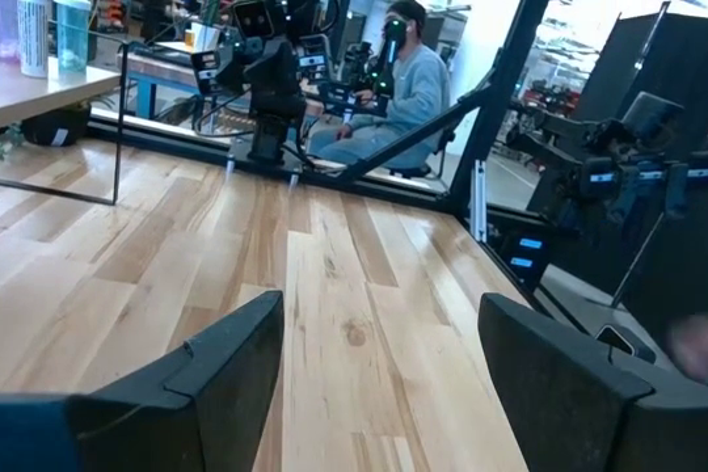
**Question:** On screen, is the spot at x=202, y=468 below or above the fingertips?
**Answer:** below

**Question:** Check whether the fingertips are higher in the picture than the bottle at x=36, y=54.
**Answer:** no

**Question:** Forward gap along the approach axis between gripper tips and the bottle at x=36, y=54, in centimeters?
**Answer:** 25.9

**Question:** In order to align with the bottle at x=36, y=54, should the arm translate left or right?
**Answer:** left

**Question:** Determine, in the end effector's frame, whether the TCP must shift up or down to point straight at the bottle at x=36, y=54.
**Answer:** up

